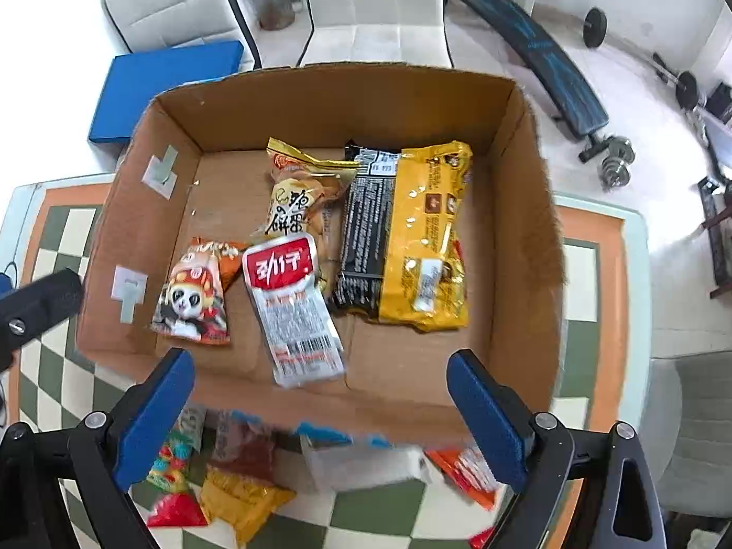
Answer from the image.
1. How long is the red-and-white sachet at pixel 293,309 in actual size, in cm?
12.9 centimetres end to end.
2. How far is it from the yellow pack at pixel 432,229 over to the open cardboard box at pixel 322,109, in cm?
About 14.5 centimetres, straight-line.
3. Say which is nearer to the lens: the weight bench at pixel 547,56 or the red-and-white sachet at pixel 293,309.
The closer one is the red-and-white sachet.
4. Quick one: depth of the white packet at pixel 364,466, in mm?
I'd estimate 250 millimetres.
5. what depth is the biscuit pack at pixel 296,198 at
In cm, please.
I'd estimate 27.1 centimetres.
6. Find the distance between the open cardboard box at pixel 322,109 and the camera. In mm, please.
Depth: 272 millimetres.
